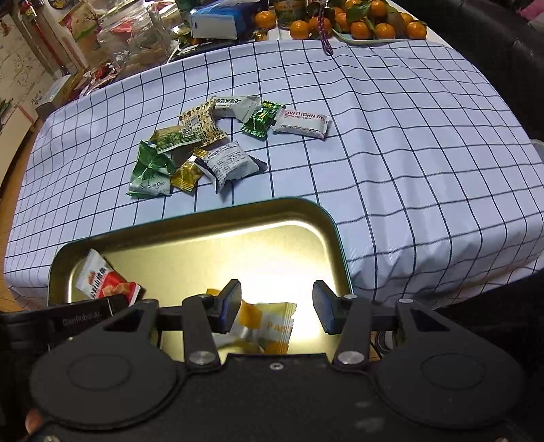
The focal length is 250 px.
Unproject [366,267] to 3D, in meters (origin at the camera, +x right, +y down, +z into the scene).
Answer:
(0.075, 0.038, 0.204)

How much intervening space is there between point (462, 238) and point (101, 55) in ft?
2.920

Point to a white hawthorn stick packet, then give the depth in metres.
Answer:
(301, 122), 0.268 metres

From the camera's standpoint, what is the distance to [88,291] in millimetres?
196

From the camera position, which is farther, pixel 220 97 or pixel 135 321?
pixel 220 97

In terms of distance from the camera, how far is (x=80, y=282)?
199mm

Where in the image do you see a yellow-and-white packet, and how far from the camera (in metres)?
(268, 326), 0.179 metres

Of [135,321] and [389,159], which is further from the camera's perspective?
[389,159]

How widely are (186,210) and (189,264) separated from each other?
65 mm

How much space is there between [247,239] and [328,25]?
41.5cm

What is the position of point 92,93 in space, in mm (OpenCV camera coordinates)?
(-360, -252, 347)

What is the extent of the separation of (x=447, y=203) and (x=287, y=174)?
0.168 meters

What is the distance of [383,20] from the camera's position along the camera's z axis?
0.332 m

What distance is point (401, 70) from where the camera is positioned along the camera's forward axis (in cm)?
31.1

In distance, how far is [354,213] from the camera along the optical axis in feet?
0.731

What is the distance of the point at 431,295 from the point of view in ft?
0.821

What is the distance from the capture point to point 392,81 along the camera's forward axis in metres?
0.301

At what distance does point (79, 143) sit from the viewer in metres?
0.361

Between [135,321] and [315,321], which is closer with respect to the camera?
[135,321]
